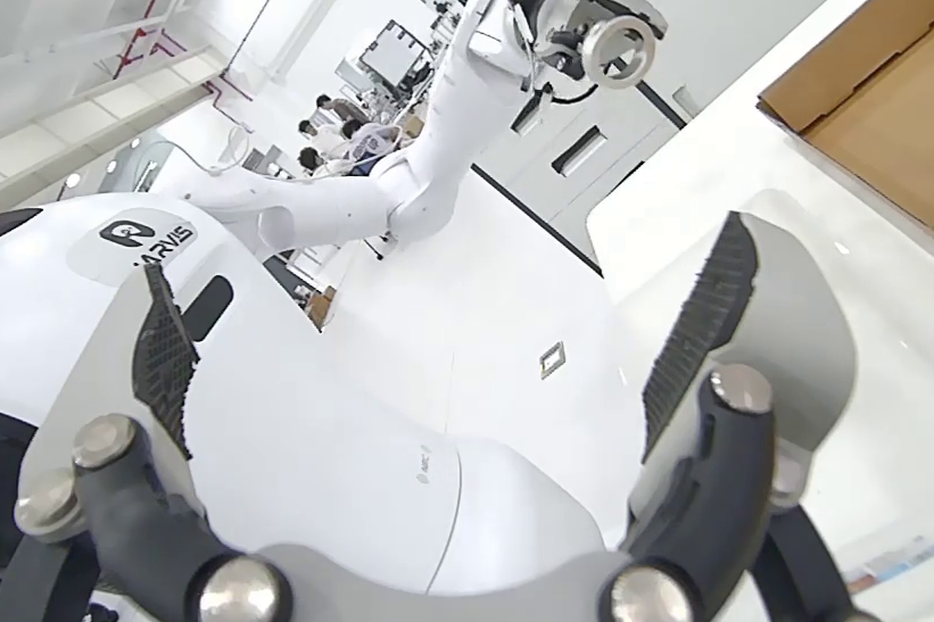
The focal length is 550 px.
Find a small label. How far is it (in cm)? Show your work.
Position in the image: (143, 234)
Opposite edges: (79, 273), (179, 218)
Apparent span = √((179 − 79)² + (273 − 218)²) = 114 px
Physical span ≈ 8.3 cm
Distance from the camera = focal length × physical span ÷ apparent span = 550 × 8.3 ÷ 114 = 40.0 cm
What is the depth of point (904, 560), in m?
0.303
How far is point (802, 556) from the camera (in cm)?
7.2
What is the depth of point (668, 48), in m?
1.004
